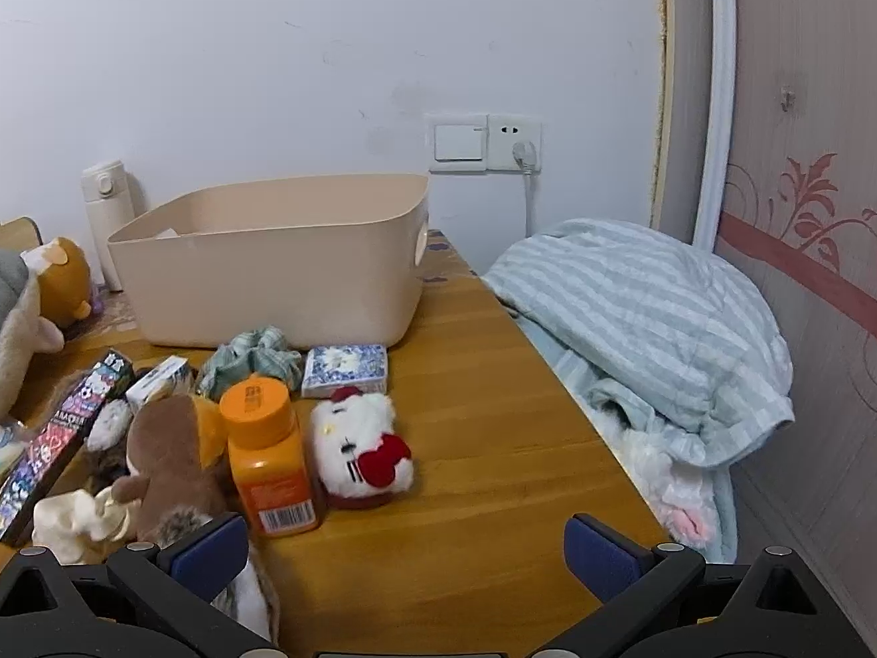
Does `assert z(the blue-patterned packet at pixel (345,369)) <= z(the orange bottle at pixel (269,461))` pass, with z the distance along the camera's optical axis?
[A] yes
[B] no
B
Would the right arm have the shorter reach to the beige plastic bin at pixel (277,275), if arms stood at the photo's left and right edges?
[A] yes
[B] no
B
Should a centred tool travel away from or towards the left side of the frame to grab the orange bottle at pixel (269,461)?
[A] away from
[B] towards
B
